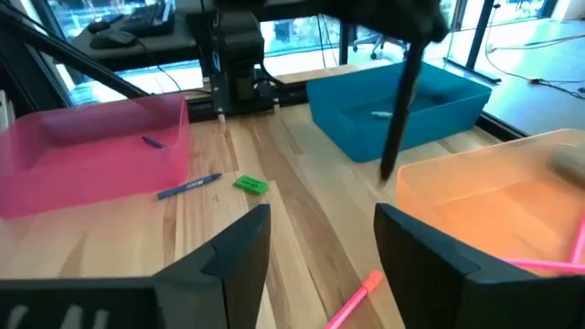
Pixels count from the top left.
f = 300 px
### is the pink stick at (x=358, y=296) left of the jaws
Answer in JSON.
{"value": false}

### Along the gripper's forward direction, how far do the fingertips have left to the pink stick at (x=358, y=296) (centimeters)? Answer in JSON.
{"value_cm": 11.3}

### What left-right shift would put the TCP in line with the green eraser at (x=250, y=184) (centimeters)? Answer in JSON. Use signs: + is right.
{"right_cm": -7.6}

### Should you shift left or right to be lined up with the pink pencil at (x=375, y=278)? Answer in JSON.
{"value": "right"}

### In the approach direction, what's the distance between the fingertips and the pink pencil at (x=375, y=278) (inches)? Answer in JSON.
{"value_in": 5.2}

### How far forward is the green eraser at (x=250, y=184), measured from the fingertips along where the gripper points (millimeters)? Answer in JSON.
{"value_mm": 278}

